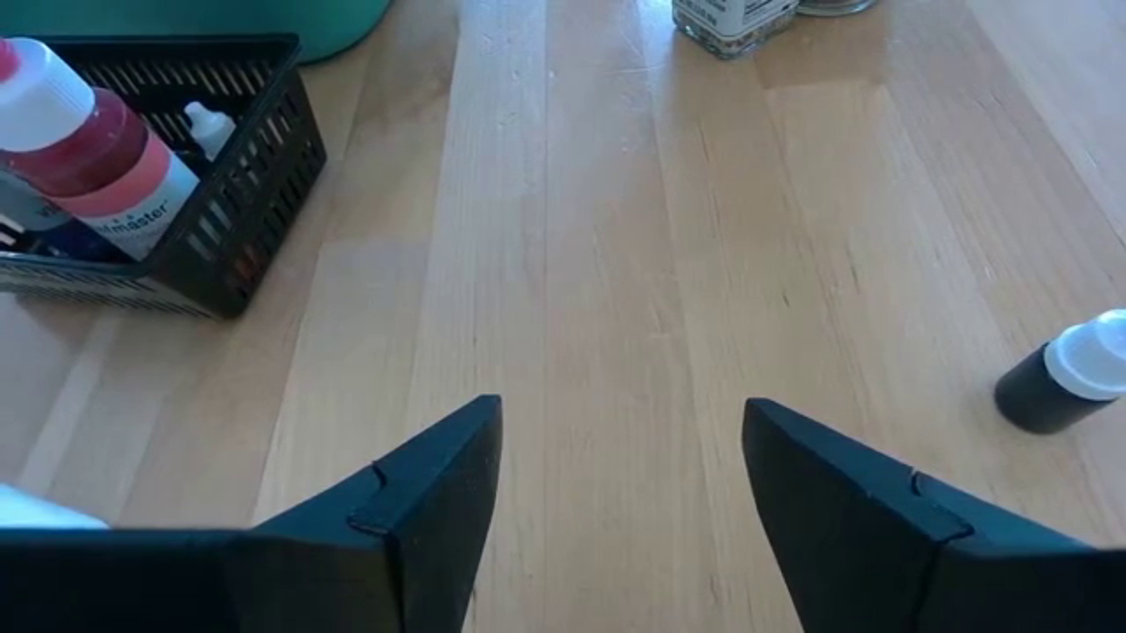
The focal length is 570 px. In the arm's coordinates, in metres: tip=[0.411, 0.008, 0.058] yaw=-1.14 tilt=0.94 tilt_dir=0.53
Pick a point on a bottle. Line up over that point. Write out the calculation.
Bottle: pixel (80, 148)
Spot straight below the gripper: (636, 511)
Error right in the image ≈ -0.154 m
Error up in the image ≈ 0.091 m
Image right, in the arm's axes = (cos(yaw), sin(yaw)) = (cos(-1.14), sin(-1.14)) = (0.418, -0.909)
Image up, in the arm's axes = (-sin(yaw), cos(yaw)) = (0.909, 0.418)
Move = error right · image right + error up · image up = -0.154 · (0.418, -0.909) + 0.091 · (0.909, 0.418) = (0.018, 0.178) m
Target = tip + move = (0.411, 0.008) + (0.018, 0.178) = (0.429, 0.186) m
Length of the move = √(0.018² + 0.178²) = 0.179 m
Already lined up (within 0.02 m)? 0.179 ≥ 0.02, so no
